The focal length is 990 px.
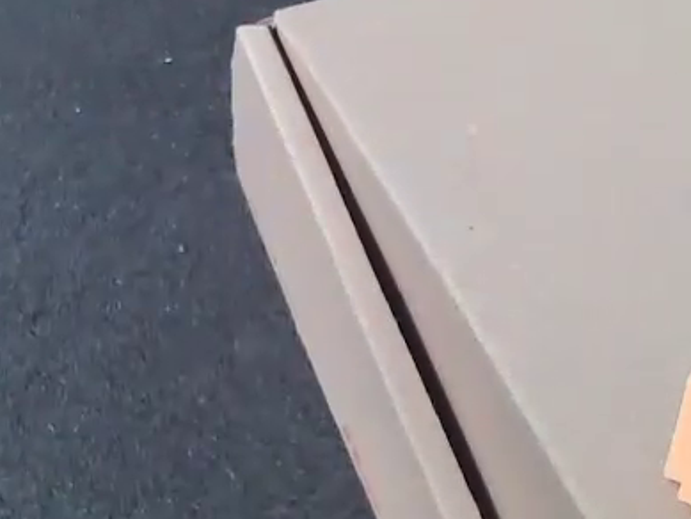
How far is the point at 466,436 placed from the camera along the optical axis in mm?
171

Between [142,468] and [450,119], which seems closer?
[450,119]

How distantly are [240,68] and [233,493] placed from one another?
4.41 inches

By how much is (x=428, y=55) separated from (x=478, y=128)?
0.017 m

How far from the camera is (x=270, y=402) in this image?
25.3 cm

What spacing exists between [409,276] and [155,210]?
0.364 ft

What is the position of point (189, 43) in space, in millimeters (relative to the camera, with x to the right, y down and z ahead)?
(-45, -62, 275)

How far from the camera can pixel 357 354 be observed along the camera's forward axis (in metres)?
0.185

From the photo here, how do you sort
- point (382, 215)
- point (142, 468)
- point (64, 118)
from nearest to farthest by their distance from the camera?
1. point (382, 215)
2. point (142, 468)
3. point (64, 118)

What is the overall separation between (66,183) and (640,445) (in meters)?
0.171

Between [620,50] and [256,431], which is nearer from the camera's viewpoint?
[620,50]

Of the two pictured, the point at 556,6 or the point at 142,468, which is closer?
the point at 556,6

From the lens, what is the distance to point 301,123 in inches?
6.94

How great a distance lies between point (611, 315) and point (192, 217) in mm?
132

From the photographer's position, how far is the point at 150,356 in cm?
25.1

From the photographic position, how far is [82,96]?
0.874 ft

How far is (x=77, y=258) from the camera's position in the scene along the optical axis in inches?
10.04

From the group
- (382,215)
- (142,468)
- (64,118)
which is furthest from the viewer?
(64,118)

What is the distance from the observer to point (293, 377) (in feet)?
0.837

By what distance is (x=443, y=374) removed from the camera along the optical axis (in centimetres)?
17.1

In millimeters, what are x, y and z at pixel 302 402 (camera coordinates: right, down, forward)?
(-11, 37, 254)

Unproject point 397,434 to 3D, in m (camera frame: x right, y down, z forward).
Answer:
(0.010, 0.032, 0.177)
